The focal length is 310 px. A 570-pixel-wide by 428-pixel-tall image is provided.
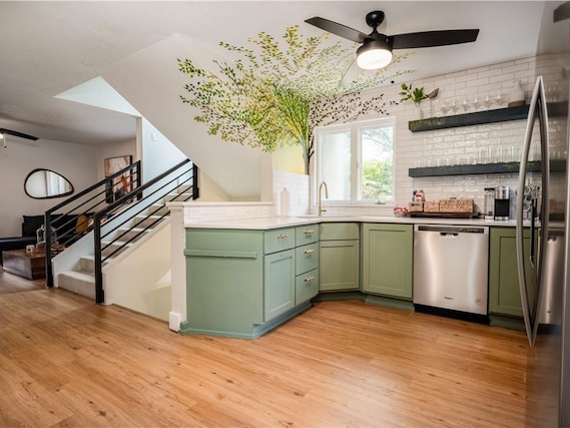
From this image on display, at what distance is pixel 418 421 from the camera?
1554 millimetres

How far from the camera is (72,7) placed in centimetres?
215

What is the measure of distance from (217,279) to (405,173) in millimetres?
2487

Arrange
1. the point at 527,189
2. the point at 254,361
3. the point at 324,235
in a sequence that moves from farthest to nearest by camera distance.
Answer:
the point at 324,235 → the point at 254,361 → the point at 527,189

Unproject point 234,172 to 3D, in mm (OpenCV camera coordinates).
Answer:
(-629, -512, 3903)

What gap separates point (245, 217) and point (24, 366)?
2.03m

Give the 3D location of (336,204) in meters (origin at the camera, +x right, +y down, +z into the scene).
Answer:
(0.66, -0.12, 4.16)

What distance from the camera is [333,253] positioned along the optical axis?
3.32 meters

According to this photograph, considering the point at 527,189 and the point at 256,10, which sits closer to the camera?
the point at 527,189

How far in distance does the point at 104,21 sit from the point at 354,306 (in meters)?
3.30

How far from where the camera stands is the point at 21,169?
6335 millimetres

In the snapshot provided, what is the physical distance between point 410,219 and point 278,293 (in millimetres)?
1520

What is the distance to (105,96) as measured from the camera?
4544 millimetres

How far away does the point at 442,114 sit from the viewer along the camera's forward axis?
346 centimetres

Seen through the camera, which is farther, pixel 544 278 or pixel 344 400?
pixel 344 400

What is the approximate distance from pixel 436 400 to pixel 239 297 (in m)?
1.41

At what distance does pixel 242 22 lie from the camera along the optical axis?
241 cm

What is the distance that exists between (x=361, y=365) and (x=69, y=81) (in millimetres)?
4083

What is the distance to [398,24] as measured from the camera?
2.48 metres

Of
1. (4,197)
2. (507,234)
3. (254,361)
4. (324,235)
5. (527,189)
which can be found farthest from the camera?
(4,197)

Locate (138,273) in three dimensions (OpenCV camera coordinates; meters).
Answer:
(-1.72, 0.69, 3.62)

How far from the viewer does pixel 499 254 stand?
2.66m
